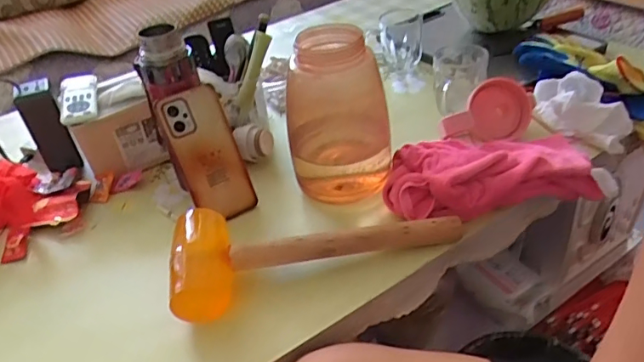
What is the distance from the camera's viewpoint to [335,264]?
545 millimetres

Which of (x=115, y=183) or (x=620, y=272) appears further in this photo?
(x=620, y=272)

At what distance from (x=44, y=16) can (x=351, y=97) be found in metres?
1.53

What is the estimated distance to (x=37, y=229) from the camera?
2.216 ft

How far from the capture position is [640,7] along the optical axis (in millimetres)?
1391

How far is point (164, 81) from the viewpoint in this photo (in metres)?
0.62

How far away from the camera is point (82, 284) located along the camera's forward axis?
0.58 m

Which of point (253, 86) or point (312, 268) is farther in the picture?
point (253, 86)

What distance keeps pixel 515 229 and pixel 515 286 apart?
0.31 metres

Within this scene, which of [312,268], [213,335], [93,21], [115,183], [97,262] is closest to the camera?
[213,335]

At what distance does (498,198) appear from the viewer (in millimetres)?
583

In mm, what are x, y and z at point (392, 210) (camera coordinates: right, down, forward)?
(85, 35, 619)

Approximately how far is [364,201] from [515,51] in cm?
46.7

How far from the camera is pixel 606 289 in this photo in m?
1.00

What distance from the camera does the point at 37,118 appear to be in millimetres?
735

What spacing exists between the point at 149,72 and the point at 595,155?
1.919 feet

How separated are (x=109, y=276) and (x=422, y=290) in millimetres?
354

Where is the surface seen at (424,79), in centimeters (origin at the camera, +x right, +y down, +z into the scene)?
(18.4, -18.3, 92.4)

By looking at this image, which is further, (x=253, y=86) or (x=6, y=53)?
(x=6, y=53)

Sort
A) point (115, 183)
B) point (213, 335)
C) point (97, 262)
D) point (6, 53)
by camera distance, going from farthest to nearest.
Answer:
point (6, 53), point (115, 183), point (97, 262), point (213, 335)

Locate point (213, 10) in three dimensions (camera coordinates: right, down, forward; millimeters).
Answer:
(-342, -536, 1622)

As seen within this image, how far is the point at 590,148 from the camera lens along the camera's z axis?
2.246 feet

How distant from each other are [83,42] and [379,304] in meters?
1.40
